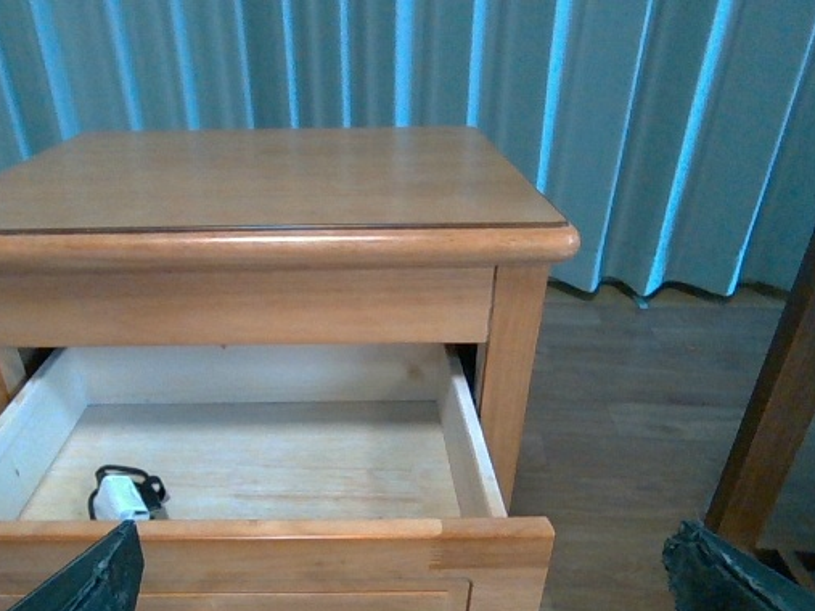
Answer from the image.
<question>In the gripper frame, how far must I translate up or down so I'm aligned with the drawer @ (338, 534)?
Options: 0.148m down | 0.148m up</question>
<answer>0.148m down</answer>
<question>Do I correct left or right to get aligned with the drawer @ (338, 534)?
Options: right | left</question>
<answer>left</answer>
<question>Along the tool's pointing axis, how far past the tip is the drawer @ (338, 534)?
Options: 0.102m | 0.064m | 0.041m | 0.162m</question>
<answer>0.162m</answer>
